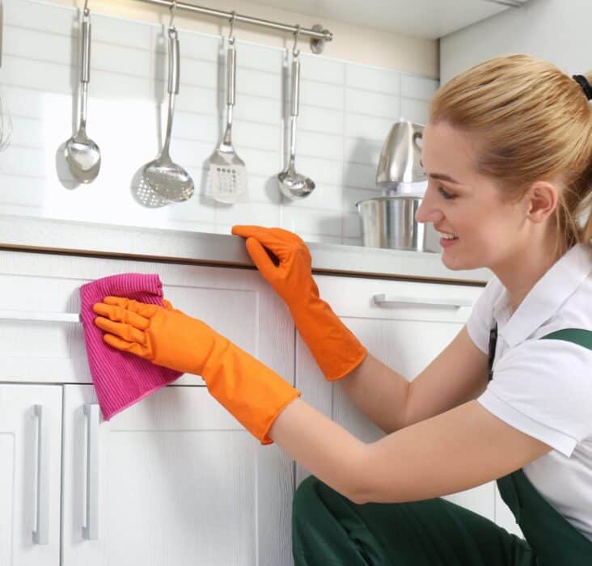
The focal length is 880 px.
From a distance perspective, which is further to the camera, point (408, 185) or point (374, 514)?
point (408, 185)

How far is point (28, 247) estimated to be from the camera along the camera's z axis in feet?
4.18

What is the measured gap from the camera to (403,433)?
1.20 meters

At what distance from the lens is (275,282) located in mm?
1427

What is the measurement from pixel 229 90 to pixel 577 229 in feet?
3.40

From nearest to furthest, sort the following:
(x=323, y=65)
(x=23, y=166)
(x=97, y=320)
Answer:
(x=97, y=320) < (x=23, y=166) < (x=323, y=65)

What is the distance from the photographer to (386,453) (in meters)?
1.20

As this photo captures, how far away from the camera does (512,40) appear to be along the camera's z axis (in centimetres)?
222

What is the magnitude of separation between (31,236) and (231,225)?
85cm

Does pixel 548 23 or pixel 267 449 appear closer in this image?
pixel 267 449

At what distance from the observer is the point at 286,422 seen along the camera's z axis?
1.26 m

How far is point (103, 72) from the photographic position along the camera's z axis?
199 centimetres

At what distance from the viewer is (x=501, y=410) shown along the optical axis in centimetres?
114

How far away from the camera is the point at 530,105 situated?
1.20 metres

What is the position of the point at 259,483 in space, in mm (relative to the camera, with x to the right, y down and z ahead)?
(-60, 328, 1447)

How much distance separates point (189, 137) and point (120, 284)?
0.84 m

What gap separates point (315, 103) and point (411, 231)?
1.64 feet

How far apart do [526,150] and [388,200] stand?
76cm

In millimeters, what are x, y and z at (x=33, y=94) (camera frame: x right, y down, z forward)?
(-571, -411, 1921)

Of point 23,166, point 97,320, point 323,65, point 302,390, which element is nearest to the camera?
point 97,320

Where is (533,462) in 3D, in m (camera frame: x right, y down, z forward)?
(0.34, 0.26, 1.28)

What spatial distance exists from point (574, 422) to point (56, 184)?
1251 mm

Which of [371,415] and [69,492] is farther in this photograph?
[371,415]
